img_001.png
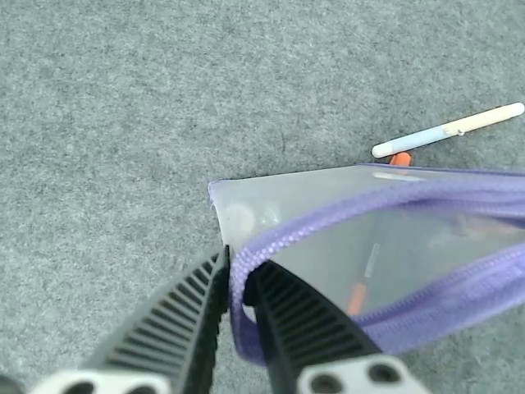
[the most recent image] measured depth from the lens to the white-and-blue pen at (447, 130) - 314 mm
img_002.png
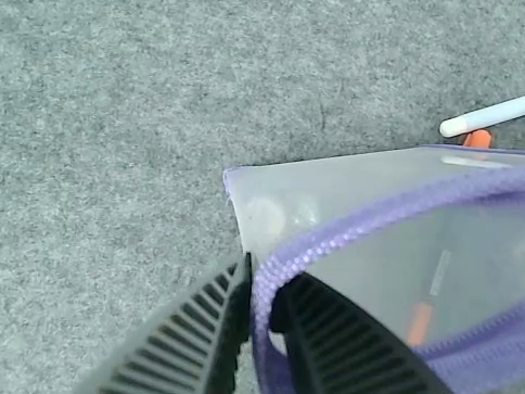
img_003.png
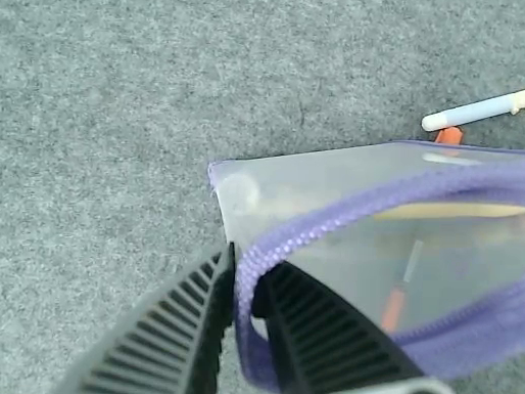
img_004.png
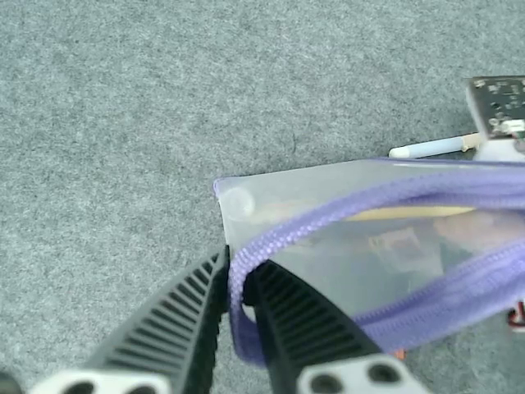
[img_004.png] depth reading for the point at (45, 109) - 303 mm
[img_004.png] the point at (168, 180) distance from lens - 301 mm
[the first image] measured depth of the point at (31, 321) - 281 mm
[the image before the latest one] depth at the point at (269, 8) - 321 mm
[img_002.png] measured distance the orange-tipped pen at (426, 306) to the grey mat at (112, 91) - 232 mm
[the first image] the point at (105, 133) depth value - 308 mm
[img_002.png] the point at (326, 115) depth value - 312 mm
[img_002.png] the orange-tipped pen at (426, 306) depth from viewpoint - 278 mm
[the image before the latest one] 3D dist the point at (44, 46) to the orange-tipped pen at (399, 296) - 284 mm
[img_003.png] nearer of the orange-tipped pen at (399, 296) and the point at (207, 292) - The point at (207, 292)
